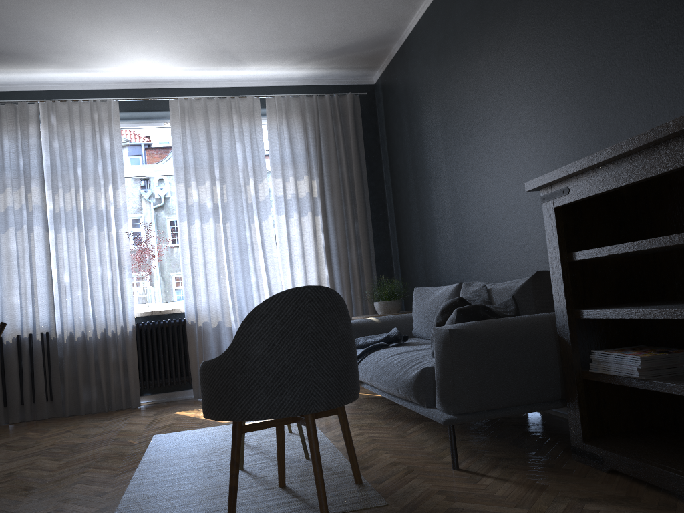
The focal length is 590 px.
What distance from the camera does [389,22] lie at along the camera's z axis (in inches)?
192

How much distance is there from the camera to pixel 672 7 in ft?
7.47

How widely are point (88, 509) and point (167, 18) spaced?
353cm

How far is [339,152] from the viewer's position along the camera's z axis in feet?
19.0

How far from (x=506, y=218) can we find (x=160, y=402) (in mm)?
3532

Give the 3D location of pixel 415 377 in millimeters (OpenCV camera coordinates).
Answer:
(340, 512, 2731)

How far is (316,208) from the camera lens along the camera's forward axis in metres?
5.65

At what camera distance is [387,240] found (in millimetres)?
6000

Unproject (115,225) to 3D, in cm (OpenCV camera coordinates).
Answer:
(-201, -36, 526)

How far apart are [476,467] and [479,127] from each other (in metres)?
2.31

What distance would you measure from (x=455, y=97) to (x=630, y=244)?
249 centimetres

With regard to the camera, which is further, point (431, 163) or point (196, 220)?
point (196, 220)

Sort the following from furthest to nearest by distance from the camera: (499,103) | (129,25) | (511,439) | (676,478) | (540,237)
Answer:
(129,25) → (499,103) → (540,237) → (511,439) → (676,478)

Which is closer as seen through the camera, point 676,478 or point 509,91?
point 676,478

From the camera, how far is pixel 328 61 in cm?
556

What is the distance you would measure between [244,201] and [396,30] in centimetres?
202

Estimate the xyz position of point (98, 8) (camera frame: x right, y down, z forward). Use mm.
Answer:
(-1738, -1838, 4227)

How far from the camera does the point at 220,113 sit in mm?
5564

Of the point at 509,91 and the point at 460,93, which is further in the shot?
the point at 460,93

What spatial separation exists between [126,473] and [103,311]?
258cm

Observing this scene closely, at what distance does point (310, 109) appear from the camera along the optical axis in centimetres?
577

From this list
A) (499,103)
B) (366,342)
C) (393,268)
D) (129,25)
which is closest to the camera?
(499,103)

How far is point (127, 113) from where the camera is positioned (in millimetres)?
5592
